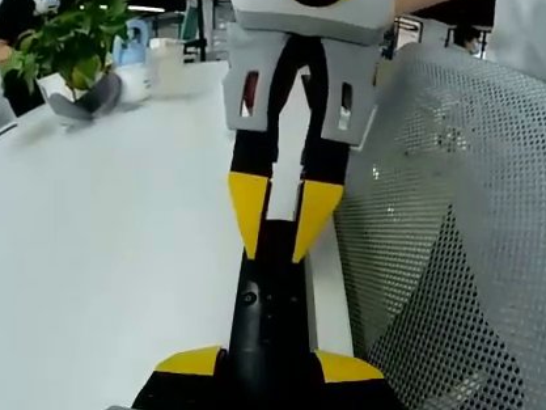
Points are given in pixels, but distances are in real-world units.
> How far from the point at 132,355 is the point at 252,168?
Around 12.0 cm.
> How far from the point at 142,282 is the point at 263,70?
Around 14.8 cm.
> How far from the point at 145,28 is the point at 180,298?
Around 66.6 cm.
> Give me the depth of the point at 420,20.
The camera is 493.4 cm from the point at 420,20.
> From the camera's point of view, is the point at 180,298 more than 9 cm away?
yes
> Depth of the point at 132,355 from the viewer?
Maybe 11.8 cm.
